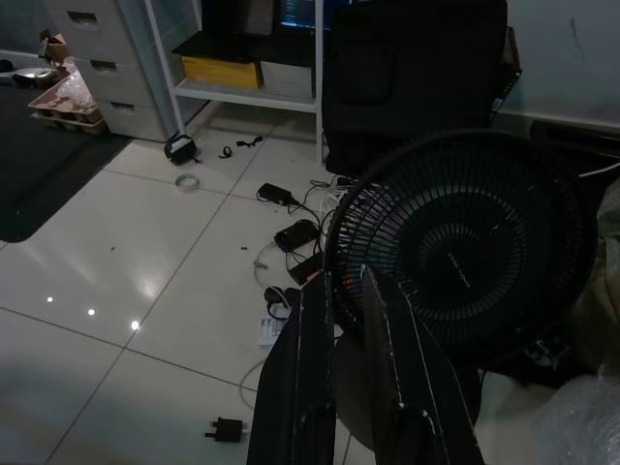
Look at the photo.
<question>From the camera, how far is the surface at (64, 381)?</question>
<answer>35.1 in</answer>
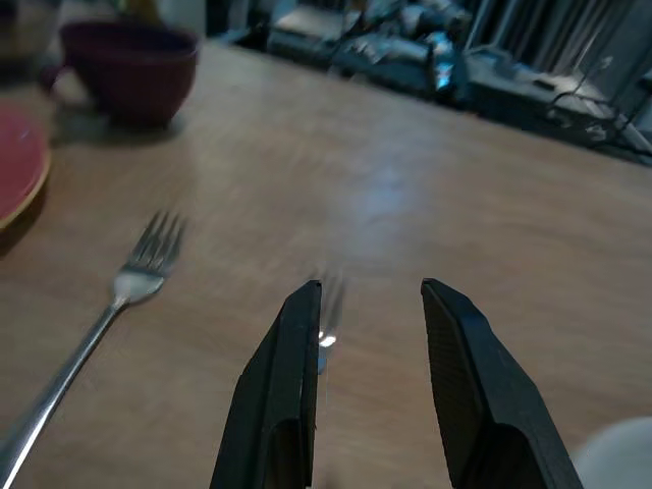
<question>From the camera, how far is the surface at (186, 415)?</question>
<answer>6.5 in</answer>
